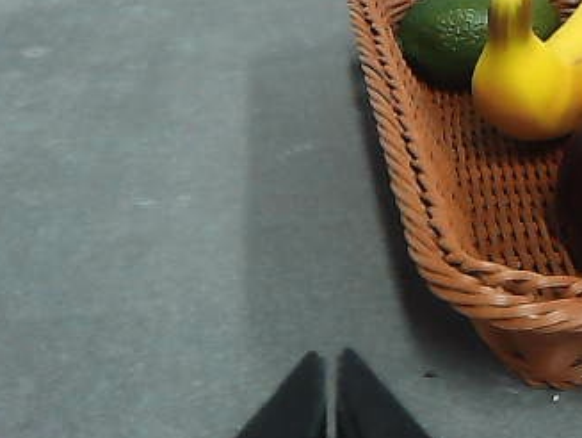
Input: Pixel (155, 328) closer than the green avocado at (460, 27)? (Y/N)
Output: Y
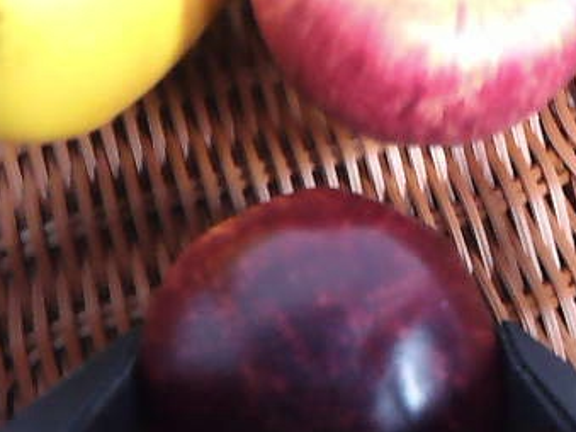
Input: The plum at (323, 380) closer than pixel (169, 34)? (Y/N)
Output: Y
